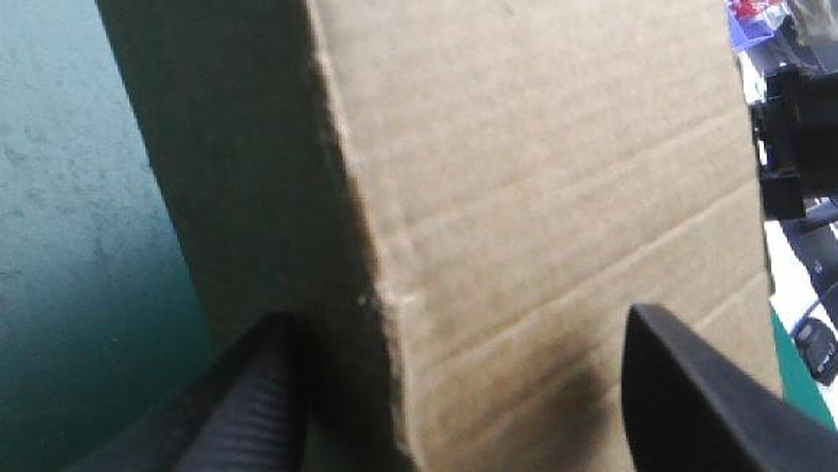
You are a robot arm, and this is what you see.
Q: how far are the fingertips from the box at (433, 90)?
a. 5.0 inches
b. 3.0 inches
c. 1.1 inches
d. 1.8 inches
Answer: d
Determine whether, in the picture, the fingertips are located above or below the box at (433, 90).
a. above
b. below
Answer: b
